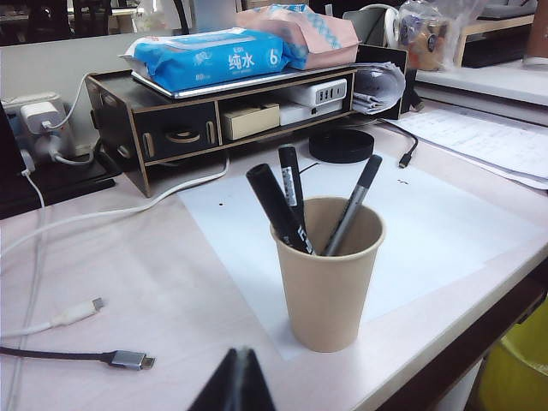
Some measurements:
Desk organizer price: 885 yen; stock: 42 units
Prompt: Hey, is the marker near (279, 209) within 320 mm of your fingertips right now?
Response: yep

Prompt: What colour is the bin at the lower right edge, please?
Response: Yellow

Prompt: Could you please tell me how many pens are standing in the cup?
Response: Three pens

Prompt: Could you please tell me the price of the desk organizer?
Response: The desk organizer's price is 885 yen.

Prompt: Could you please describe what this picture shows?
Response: It shows a light-coloured desk with pens standing in a cup, a dark desktop organizer with packages on top, some cables and sheets of paper.

Prompt: Is the closest approach of the TCP's axis to the point near (329, 279) within 40 mm?
Response: nope

